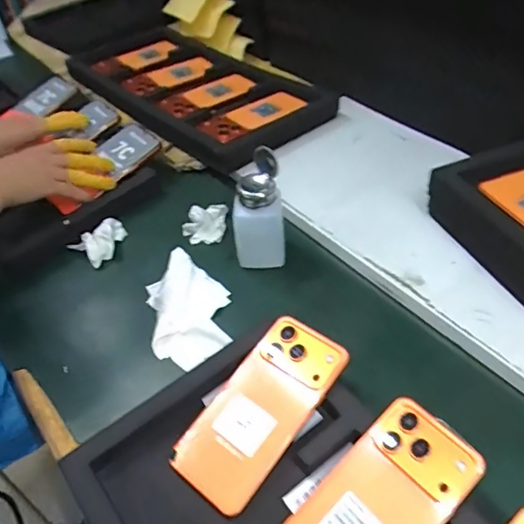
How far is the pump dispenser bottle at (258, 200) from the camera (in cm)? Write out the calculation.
Edge pixels: (256, 148), (268, 269)
Real size across the view: about 13.3 cm
Size in the image = sqrt((268 - 256)^2 + (269 - 148)^2) = 122 px
Focal length: about 490 px
Depth = focal length * real size / size in the image = 490 * 13.3 / 122 = 53.4 cm
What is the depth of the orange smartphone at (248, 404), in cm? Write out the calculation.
Edge pixels: (317, 331), (199, 493)
Real size across the view: about 16.9 cm
Size in the image = sqrt((317 - 199)^2 + (493 - 331)^2) = 200 px
Depth = focal length * real size / size in the image = 490 * 16.9 / 200 = 41.4 cm
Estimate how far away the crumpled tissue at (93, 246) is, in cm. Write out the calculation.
Edge pixels: (79, 251), (119, 220)
Real size across the view: about 6.2 cm
Size in the image = sqrt((119 - 79)^2 + (251 - 220)^2) = 51 px
Depth = focal length * real size / size in the image = 490 * 6.2 / 51 = 59.6 cm
